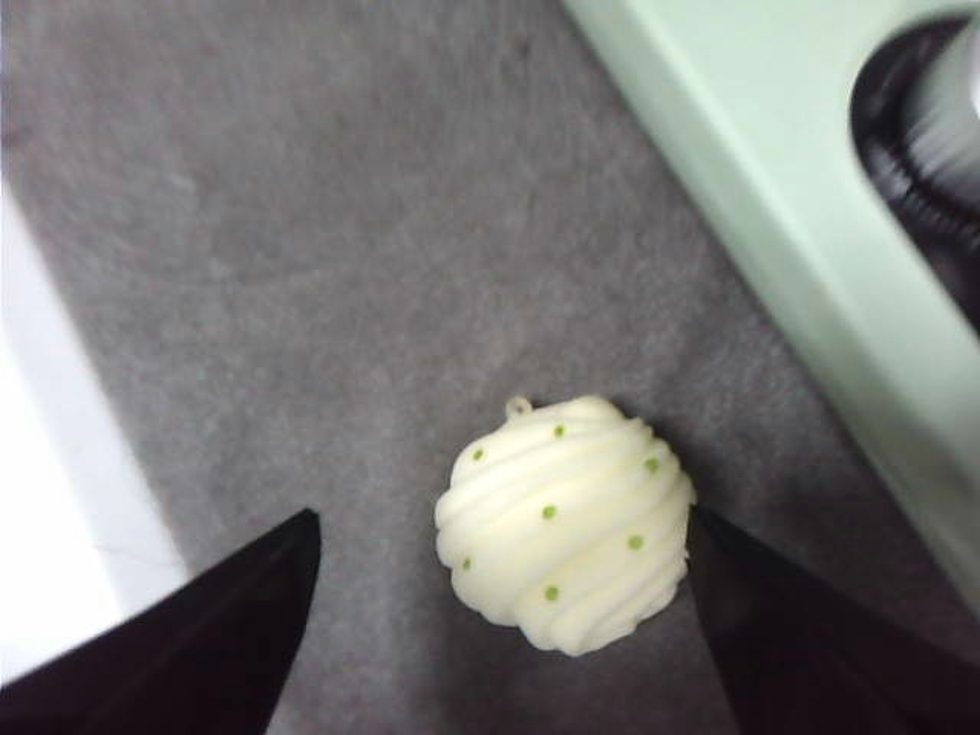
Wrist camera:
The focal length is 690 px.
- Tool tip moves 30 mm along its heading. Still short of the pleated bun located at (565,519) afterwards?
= Nope.
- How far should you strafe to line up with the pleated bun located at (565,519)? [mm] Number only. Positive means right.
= 12
